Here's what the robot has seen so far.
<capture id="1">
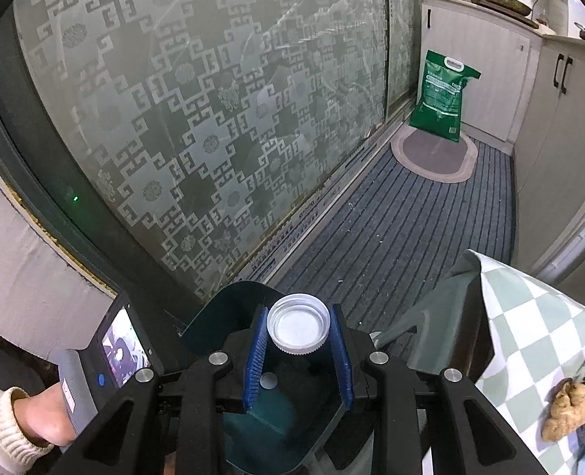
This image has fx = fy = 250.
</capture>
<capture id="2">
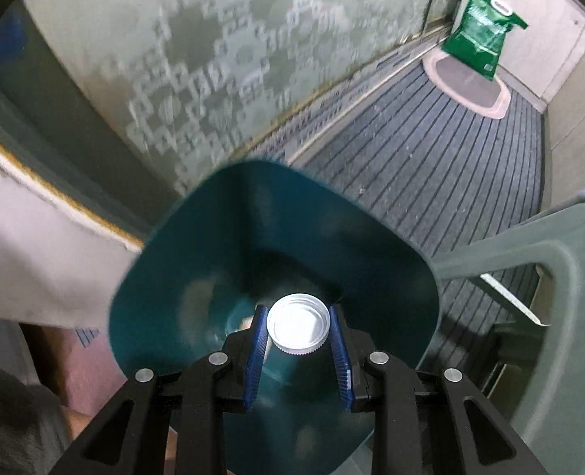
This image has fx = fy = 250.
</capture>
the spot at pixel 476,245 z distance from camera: 7.9 in
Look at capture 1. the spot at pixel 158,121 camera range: 9.9 in
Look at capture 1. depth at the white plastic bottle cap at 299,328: 4.7 in
